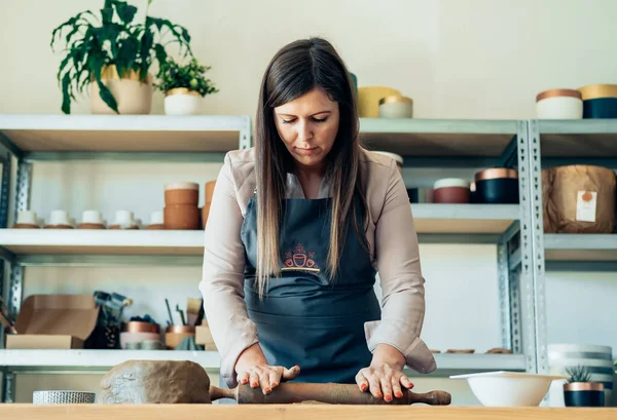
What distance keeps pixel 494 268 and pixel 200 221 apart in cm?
114

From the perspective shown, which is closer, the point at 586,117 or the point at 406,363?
the point at 406,363

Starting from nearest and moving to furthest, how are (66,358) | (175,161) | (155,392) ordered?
(155,392), (66,358), (175,161)

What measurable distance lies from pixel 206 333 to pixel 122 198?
726 mm

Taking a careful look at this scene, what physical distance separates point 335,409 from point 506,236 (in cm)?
242

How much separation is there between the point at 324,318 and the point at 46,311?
1.79 metres

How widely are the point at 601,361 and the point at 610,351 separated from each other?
2.8 inches

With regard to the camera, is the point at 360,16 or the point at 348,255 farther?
the point at 360,16

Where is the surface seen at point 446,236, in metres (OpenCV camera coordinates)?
(0.54, 0.10, 3.40)

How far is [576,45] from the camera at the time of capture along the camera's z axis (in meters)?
3.52

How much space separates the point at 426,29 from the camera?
352 cm

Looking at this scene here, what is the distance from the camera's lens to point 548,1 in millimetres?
3551

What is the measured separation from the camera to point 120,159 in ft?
11.3

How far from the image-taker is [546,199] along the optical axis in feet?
10.3

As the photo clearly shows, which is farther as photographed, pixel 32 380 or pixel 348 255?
pixel 32 380

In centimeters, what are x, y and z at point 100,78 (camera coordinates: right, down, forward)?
(-73, -46, 309)

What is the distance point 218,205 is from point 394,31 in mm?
2004

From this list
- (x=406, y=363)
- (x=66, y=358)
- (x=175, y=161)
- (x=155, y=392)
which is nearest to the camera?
(x=155, y=392)

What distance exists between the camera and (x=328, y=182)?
1.77 meters

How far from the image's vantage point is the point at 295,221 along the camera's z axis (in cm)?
172

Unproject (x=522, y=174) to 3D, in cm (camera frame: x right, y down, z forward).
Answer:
(75, -13, 307)

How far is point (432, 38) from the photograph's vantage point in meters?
3.51

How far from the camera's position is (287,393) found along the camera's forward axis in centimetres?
122
